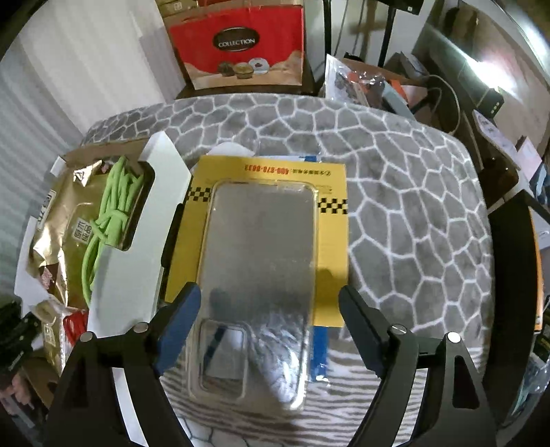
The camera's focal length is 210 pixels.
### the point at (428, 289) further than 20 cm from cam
no

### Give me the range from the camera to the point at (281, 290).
12.7 cm

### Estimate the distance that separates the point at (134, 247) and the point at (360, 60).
92.8 cm

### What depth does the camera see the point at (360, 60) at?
57.8 cm

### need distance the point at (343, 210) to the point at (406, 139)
12.6 cm

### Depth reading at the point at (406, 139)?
17.5 cm

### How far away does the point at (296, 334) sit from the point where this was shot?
11.9 cm

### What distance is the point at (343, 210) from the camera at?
14.4 cm

